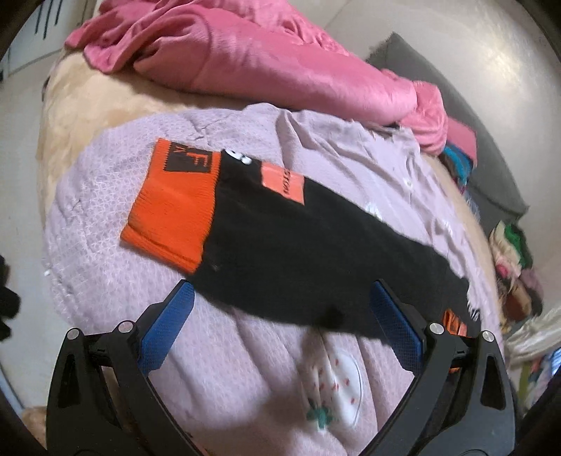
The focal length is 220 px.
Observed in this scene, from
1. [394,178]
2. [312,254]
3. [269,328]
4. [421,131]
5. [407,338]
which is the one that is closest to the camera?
[407,338]

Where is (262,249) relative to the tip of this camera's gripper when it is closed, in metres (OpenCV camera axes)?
(-0.012, -0.018, 0.010)

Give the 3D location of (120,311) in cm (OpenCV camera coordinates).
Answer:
(-8.3, 4.6, 8.2)

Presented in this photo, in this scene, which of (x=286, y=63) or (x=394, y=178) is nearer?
(x=286, y=63)

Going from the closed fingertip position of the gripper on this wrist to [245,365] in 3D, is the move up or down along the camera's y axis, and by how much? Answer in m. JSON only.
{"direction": "down", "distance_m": 0.047}

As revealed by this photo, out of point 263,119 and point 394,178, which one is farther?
point 394,178

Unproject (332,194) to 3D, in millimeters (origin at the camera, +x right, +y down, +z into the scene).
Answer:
(52, -29, 211)

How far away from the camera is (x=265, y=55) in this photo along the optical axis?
0.188m

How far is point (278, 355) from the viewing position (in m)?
0.112

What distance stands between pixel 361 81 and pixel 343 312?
42.3cm

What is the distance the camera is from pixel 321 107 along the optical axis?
28.1 centimetres

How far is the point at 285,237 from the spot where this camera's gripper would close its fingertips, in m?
0.035

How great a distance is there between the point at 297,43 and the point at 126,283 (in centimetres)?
47.3

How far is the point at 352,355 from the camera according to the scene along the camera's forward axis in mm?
121

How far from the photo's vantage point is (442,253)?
0.319 m

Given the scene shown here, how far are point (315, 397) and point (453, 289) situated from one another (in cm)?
32.1

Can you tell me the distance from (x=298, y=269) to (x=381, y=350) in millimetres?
102

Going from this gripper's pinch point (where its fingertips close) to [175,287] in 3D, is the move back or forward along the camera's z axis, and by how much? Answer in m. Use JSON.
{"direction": "back", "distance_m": 0.034}

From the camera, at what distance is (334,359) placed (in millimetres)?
117

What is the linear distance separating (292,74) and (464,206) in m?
1.430

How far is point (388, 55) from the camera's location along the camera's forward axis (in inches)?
54.32

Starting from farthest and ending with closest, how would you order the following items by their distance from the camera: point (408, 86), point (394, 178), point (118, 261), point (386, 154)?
point (408, 86) > point (386, 154) > point (394, 178) > point (118, 261)

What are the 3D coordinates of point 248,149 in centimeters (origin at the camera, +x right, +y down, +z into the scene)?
(-2.9, -6.8, 18.7)

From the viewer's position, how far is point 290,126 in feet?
0.737

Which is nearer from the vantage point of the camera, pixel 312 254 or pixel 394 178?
pixel 312 254

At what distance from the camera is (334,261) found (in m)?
0.166

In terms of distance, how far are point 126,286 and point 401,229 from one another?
31.8cm
